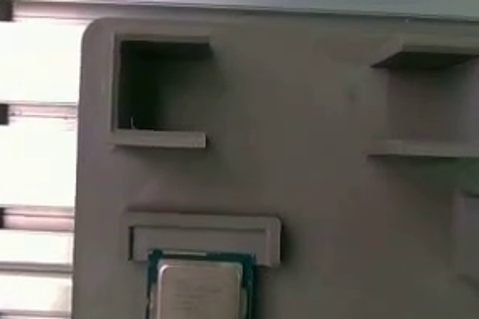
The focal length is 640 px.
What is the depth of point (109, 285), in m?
0.24
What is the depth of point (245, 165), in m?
0.24
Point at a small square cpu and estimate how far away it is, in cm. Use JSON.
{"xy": [199, 292], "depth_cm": 22.5}
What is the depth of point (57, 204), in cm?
24.6
